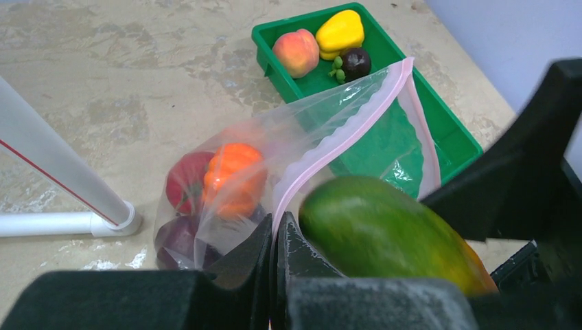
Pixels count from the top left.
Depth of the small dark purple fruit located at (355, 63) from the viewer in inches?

Its depth is about 19.9 in.

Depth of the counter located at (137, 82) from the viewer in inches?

Its depth is about 17.6 in.

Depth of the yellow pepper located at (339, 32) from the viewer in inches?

Its depth is about 20.5 in.

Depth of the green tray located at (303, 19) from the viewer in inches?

Its depth is about 20.0 in.

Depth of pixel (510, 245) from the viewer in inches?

Its depth is about 19.7 in.

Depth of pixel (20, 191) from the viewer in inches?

Its depth is about 13.8 in.

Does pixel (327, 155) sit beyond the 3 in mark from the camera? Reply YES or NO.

YES

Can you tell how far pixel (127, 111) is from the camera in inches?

Close to 16.7 in.

